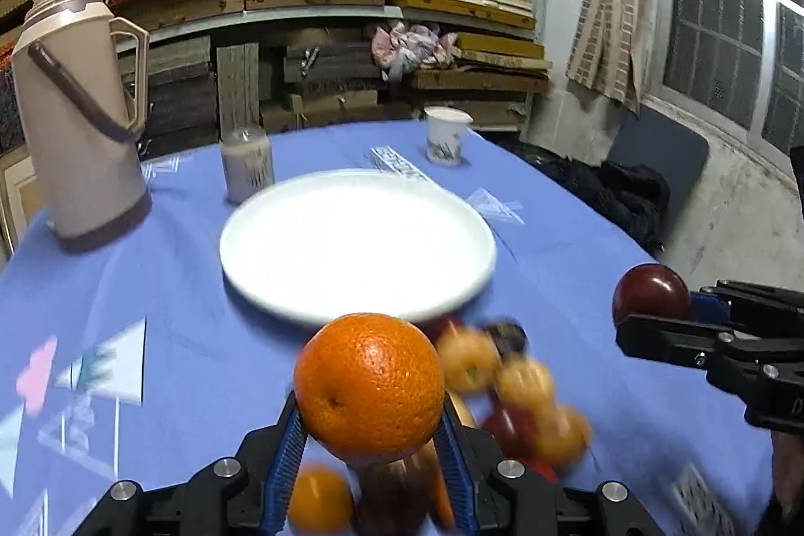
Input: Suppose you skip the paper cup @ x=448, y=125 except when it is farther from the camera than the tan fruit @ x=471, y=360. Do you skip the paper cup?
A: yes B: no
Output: B: no
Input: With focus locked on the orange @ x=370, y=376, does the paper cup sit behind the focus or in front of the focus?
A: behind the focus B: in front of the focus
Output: A: behind the focus
